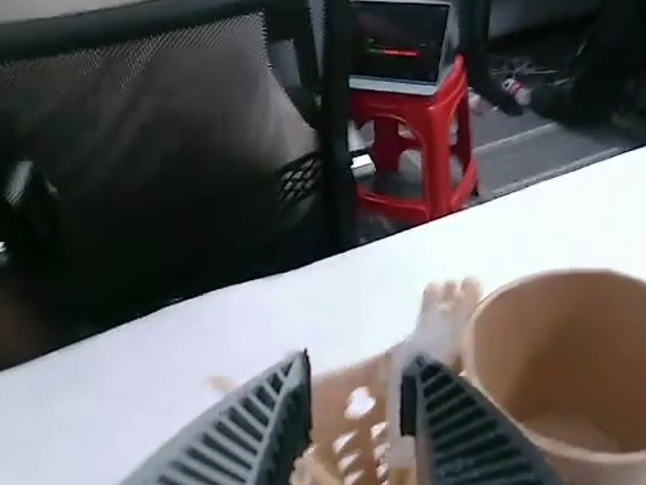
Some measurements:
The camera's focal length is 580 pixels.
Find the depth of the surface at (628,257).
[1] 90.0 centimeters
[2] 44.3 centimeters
[2]
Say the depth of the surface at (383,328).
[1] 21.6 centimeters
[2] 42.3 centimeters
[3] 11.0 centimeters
[2]
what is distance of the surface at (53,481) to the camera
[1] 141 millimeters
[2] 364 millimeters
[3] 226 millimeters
[2]
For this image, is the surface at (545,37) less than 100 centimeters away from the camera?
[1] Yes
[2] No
[2]
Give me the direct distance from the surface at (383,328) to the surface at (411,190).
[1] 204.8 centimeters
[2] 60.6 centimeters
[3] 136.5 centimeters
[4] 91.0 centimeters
[3]
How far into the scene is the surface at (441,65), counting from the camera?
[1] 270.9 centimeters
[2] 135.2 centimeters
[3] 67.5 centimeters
[2]
